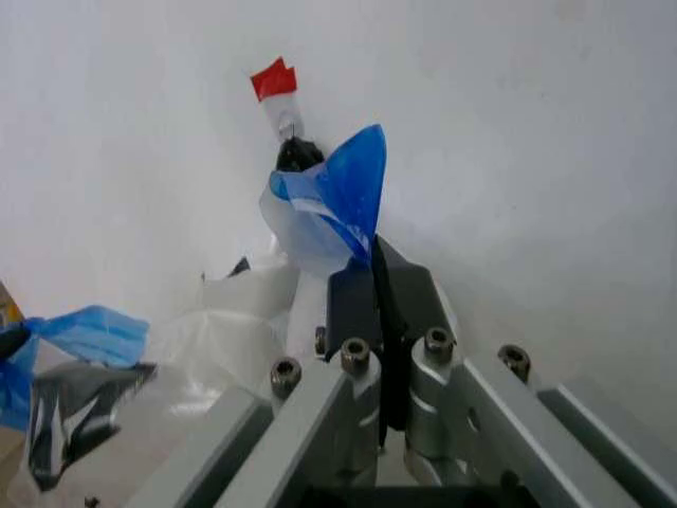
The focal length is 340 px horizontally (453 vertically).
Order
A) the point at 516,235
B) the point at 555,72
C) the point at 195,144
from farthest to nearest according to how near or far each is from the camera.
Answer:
the point at 195,144 > the point at 516,235 > the point at 555,72

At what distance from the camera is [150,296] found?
0.63 meters

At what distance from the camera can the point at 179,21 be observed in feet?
1.43

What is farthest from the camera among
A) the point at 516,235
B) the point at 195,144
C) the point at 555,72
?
the point at 195,144

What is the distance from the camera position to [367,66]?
39.2 centimetres

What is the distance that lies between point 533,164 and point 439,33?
14.9 centimetres

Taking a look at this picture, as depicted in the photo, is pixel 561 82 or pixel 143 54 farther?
pixel 143 54

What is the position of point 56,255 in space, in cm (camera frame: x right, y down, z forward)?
(-55.3, 0.0, 67.1)

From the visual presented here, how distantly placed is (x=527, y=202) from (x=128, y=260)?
0.64 m

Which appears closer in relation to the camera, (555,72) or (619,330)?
(555,72)

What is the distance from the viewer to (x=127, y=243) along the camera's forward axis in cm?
60.3

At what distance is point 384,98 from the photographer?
0.40 meters

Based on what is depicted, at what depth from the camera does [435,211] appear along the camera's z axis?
42.6 centimetres

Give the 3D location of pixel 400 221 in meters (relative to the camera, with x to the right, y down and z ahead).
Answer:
(0.083, -0.033, 0.444)

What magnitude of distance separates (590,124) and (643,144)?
0.05 m

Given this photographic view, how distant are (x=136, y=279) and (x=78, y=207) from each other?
13.7cm

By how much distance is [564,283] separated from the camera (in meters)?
0.41

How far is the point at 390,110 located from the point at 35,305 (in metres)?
0.84

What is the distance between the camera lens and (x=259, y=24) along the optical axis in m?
0.41

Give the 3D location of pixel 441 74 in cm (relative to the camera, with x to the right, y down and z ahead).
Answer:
(11.5, -14.8, 37.3)

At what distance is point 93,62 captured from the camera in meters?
0.49

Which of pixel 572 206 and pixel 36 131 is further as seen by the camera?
pixel 36 131

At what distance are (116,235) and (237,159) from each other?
28.8 centimetres
